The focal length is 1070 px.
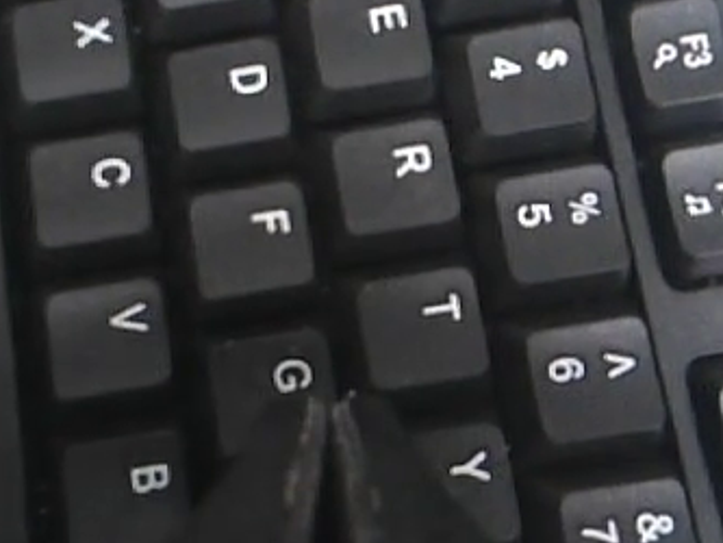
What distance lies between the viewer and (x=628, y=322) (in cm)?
12.9

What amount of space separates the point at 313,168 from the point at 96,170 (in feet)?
0.089

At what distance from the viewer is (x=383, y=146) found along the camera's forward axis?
13.2cm

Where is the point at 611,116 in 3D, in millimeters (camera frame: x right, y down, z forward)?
(31, -20, 136)

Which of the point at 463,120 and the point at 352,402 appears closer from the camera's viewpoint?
the point at 352,402

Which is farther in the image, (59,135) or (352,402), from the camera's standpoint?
(59,135)

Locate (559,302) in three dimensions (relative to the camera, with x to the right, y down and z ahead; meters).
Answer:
(0.024, 0.004, 0.132)

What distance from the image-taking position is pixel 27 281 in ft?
0.432

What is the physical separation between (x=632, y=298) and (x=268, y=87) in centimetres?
5.2

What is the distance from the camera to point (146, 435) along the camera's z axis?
0.127 meters

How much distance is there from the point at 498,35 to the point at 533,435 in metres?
0.049

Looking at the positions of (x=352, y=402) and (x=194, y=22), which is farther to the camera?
(x=194, y=22)

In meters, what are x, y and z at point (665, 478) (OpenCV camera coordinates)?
(0.035, 0.024, 0.126)

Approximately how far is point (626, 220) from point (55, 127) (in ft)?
0.238

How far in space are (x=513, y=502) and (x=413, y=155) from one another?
4.3cm

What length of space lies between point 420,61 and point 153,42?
34 mm

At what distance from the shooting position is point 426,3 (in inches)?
5.40

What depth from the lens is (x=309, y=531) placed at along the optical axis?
89 mm

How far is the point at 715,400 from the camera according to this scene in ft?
0.417

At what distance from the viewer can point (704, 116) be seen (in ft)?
0.440

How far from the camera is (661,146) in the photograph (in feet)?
0.440
